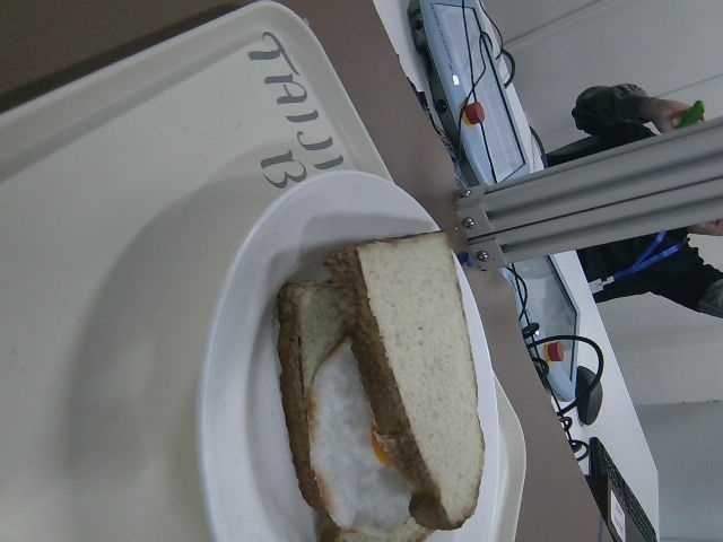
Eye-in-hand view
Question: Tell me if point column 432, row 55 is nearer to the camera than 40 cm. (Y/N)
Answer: N.

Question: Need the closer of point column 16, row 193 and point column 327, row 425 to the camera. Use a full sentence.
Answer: Of point column 327, row 425 and point column 16, row 193, the one nearer the lens is point column 16, row 193.

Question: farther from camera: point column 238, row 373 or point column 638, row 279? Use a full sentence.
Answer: Of point column 238, row 373 and point column 638, row 279, the one with the larger depth is point column 638, row 279.

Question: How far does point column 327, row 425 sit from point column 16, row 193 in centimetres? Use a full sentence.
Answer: In the real scene, point column 16, row 193 and point column 327, row 425 are separated by 14.0 cm, point to point.

